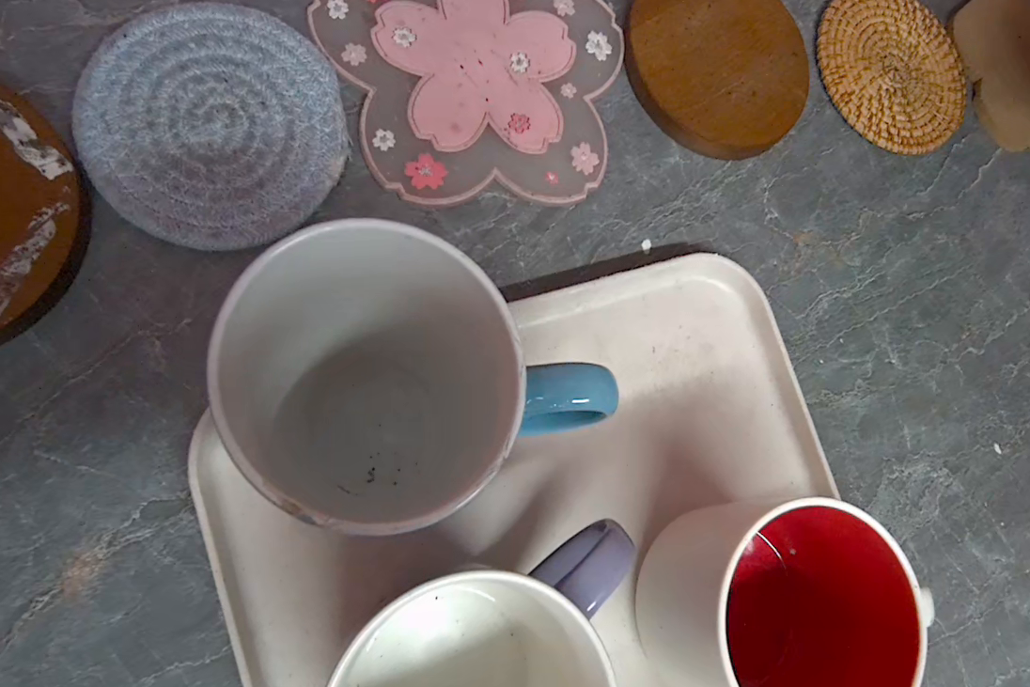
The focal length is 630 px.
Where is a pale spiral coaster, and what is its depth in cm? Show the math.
Pixel: (207, 101)
Endpoints: (210, 4), (210, 249)
Size in pixels = 249 - 4 = 245 px
Real size ≈ 10.6 cm
Distance from the camera = focal length × real size / size in pixels = 630 × 10.6 / 245 = 27.3 cm
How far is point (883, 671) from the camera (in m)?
0.237
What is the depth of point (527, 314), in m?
0.292
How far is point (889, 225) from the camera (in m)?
0.372
